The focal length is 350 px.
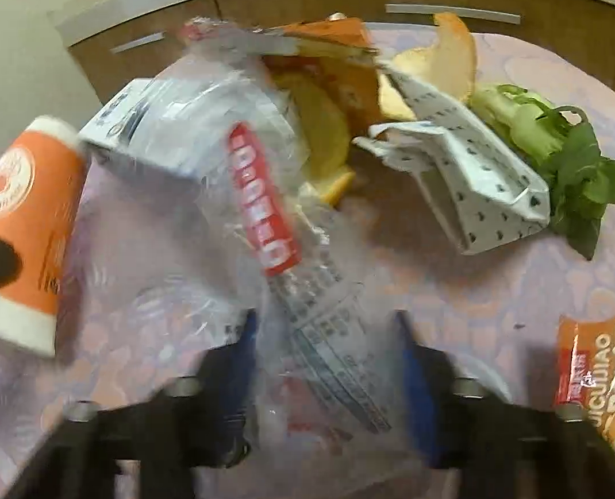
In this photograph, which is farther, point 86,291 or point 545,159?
point 86,291

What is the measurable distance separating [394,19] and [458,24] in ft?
0.71

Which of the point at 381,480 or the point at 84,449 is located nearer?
the point at 84,449

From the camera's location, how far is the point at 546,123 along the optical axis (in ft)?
0.42

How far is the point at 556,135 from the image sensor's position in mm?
121

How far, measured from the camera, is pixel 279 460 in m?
0.11

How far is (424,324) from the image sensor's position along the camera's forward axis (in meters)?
0.12

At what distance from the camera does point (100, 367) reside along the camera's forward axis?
0.468ft

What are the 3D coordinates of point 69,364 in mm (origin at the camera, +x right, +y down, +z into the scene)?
(-124, 60, 146)

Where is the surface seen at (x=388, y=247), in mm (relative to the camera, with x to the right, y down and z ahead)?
(34, -1, 147)

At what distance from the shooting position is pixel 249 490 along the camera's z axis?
0.337ft

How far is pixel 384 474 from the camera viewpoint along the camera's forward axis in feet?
0.32

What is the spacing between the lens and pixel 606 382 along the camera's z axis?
7.2cm

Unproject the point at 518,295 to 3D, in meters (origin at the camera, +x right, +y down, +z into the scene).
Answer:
(0.082, 0.019, 0.121)

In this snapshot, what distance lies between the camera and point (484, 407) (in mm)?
69

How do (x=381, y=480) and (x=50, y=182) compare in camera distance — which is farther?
(x=50, y=182)

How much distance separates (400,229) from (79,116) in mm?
750

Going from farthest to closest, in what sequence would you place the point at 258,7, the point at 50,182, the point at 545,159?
1. the point at 258,7
2. the point at 50,182
3. the point at 545,159

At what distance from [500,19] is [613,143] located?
20.2 centimetres

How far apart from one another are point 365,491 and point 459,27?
8.33 inches

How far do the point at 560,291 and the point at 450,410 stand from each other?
0.08m

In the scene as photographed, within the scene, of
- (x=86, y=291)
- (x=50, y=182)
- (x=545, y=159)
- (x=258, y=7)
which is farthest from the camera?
(x=258, y=7)

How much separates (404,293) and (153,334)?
111mm
